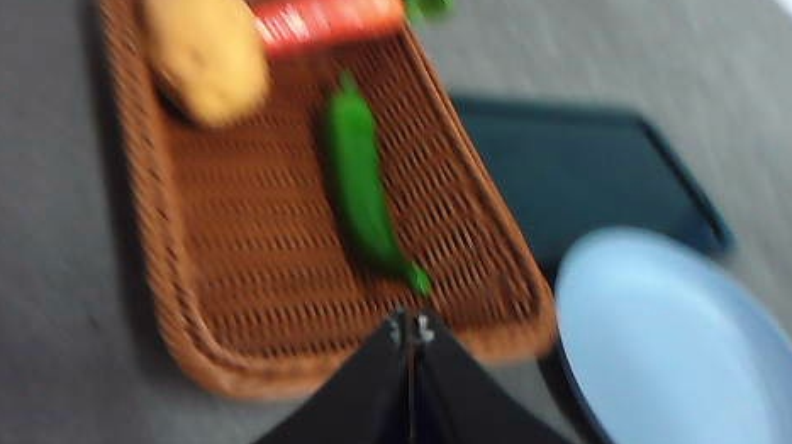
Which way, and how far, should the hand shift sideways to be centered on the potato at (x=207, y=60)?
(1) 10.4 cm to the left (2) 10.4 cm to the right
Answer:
1
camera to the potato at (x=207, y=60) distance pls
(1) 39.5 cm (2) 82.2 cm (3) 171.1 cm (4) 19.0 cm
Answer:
1
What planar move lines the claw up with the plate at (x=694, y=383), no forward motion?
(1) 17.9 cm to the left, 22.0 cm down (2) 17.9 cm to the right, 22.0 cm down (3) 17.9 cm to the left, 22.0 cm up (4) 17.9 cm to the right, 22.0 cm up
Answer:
2
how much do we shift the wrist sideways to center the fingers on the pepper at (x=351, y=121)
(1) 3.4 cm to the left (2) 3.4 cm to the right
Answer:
1
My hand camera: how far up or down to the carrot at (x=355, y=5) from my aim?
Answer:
0.7 cm up
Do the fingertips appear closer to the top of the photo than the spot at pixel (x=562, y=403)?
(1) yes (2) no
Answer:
1
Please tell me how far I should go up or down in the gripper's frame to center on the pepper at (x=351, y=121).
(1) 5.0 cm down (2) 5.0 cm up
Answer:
1
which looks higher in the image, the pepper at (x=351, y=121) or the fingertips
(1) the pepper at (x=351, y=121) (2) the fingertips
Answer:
1
